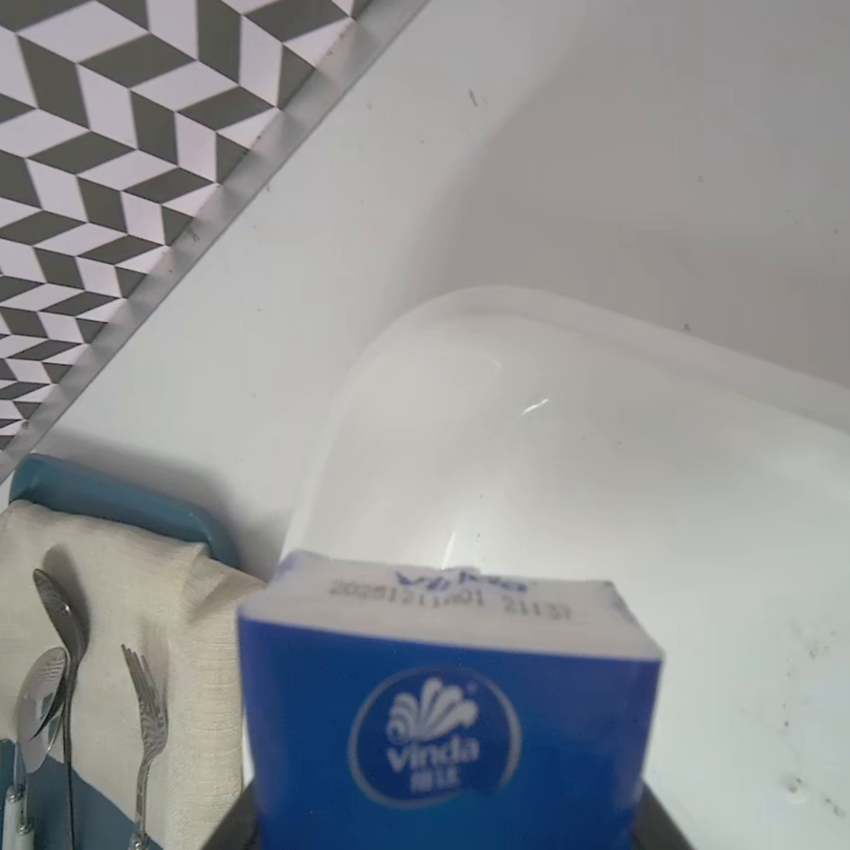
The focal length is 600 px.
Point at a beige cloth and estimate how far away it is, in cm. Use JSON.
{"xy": [163, 599], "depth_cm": 26.3}
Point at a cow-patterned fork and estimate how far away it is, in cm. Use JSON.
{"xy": [151, 700], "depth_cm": 26.9}
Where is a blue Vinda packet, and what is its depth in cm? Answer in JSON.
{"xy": [445, 696], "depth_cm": 6.1}
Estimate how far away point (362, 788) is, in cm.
6.3
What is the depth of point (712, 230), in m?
0.16
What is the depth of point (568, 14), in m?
0.18
